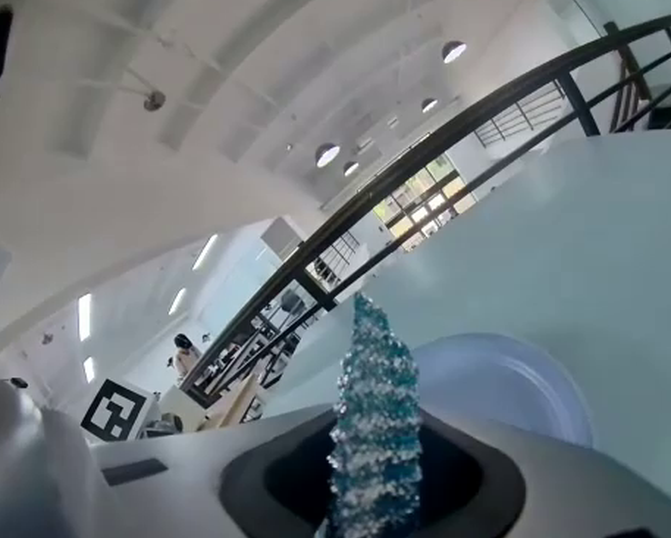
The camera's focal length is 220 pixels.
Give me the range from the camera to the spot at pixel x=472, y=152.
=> 533.8 centimetres
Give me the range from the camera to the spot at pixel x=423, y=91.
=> 496.4 centimetres
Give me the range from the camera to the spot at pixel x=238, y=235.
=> 541.5 centimetres
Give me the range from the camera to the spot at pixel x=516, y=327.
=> 19.4 centimetres
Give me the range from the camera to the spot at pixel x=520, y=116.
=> 357.2 centimetres
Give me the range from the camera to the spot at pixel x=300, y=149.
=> 515.2 centimetres
